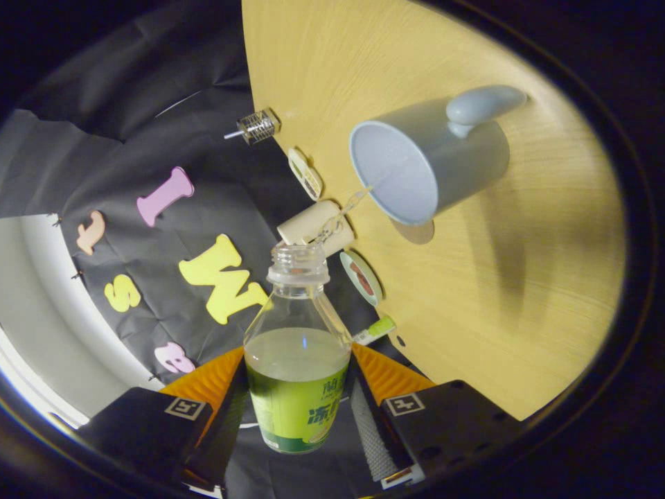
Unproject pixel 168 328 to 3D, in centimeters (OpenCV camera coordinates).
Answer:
(-75.3, 43.4, 77.4)

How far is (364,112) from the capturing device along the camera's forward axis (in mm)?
223

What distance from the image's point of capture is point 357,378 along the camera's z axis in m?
0.093

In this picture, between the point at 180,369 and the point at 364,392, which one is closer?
the point at 364,392

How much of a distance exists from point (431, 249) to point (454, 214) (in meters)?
0.101

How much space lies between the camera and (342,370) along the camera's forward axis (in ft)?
0.332

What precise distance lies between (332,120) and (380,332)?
2.144 feet

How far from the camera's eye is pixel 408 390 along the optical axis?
7.6 centimetres

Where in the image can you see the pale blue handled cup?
[427,163]

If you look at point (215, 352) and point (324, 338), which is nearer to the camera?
point (324, 338)

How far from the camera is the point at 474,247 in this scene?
203mm

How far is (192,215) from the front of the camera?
71.0 centimetres

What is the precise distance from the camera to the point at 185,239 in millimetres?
723

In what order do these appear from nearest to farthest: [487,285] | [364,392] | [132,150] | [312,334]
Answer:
1. [364,392]
2. [312,334]
3. [487,285]
4. [132,150]

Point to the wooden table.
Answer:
[506, 291]

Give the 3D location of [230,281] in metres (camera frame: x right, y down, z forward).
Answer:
(-0.387, 0.142, 0.782)

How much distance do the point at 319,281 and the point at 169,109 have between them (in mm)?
1098

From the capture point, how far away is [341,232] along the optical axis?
522mm

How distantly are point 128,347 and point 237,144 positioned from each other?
4.565 feet
